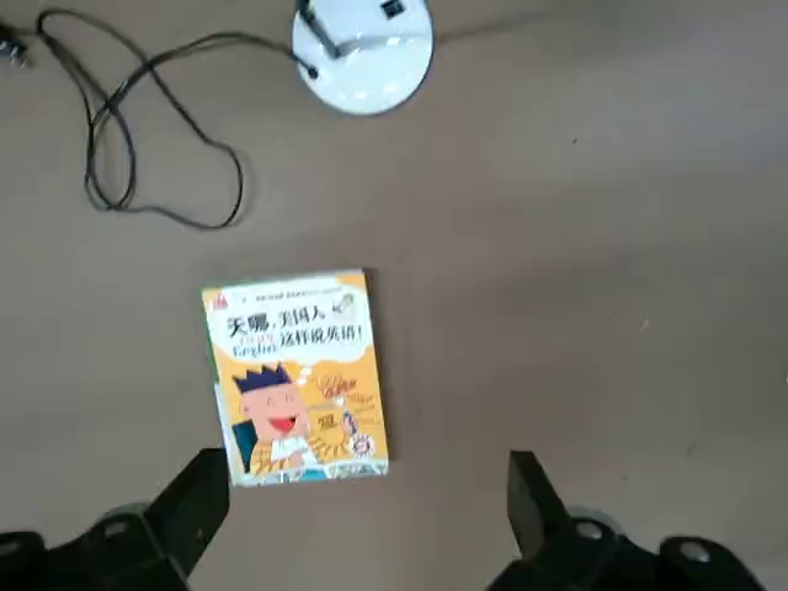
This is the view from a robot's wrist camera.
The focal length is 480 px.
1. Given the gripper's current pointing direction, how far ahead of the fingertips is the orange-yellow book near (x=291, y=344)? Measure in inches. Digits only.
14.3
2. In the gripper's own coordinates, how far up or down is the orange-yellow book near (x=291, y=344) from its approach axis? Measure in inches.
down 1.6
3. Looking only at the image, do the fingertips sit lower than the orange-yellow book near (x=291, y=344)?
yes
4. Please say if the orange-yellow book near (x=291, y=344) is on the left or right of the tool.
left
